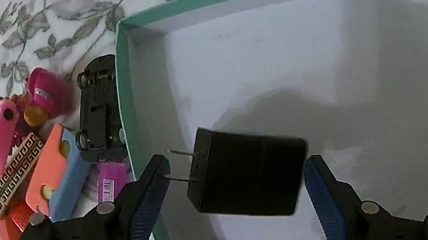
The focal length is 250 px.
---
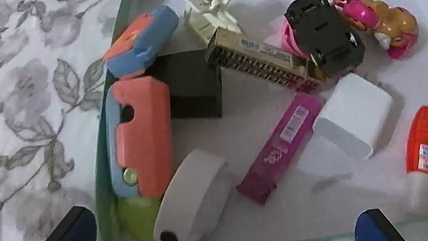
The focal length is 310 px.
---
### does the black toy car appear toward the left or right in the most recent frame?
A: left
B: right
B

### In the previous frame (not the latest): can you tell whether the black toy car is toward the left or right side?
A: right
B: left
B

